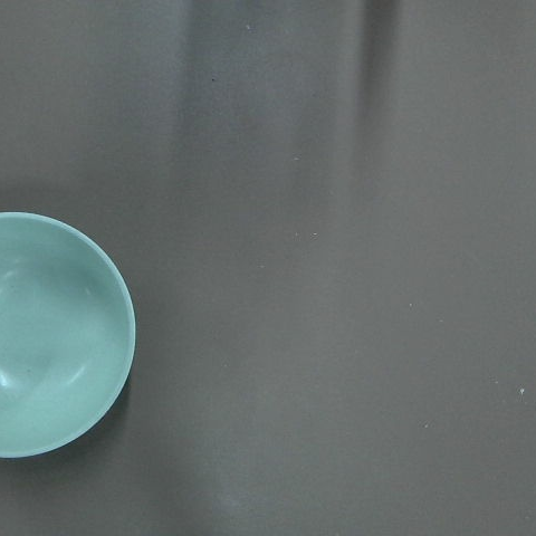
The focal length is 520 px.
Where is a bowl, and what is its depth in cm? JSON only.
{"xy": [10, 326], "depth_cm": 33.2}
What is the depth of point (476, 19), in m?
0.365
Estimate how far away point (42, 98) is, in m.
0.343
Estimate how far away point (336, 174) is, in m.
0.356
